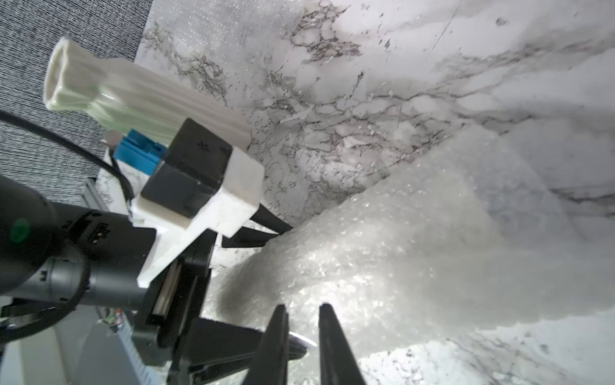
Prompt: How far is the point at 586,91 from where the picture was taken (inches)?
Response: ~6.4 in

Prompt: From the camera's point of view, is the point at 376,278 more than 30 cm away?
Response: No

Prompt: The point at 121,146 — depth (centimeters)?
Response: ~10.5 cm

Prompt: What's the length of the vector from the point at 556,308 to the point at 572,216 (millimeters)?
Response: ~55 mm

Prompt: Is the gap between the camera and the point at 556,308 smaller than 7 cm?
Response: No

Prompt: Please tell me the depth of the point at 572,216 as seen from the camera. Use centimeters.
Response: ~16.3 cm

